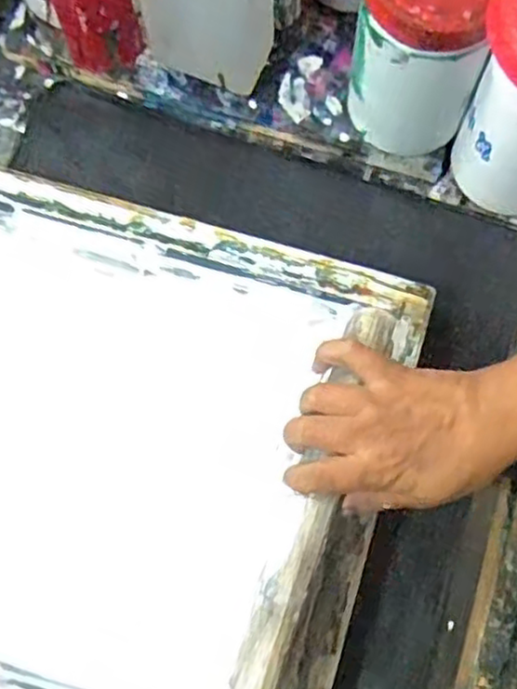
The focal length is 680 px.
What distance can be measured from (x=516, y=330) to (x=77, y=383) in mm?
387

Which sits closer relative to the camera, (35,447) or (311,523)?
(311,523)

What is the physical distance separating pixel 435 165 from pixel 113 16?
295 mm

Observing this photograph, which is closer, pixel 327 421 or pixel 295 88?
pixel 327 421

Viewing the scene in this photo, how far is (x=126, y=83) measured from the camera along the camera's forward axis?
25.28 inches

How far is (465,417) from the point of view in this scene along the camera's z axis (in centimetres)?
41.2

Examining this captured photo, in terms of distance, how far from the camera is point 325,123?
623mm

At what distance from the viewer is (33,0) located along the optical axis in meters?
0.591

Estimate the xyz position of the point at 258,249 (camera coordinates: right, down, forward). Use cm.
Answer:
(0.1, -7.2, 54.9)

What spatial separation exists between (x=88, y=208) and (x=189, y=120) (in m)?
0.136

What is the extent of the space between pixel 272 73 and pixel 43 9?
19.3cm

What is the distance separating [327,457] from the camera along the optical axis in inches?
16.29

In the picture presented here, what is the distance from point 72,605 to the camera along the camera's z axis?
523 mm

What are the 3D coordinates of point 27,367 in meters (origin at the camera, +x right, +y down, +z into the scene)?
(-0.198, 0.024, 0.603)

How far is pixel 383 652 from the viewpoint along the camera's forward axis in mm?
491

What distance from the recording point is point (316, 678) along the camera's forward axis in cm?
44.1

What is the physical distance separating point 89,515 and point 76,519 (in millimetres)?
11

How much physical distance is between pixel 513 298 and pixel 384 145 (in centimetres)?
17.5

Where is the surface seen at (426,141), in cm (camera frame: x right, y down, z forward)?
(14.6, -17.1, 59.8)

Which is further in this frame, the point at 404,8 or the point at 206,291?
the point at 206,291

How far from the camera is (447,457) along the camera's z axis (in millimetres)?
405

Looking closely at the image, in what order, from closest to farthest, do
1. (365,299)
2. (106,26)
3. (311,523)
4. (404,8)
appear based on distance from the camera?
(311,523), (404,8), (365,299), (106,26)

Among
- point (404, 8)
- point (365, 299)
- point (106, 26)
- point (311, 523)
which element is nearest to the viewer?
point (311, 523)
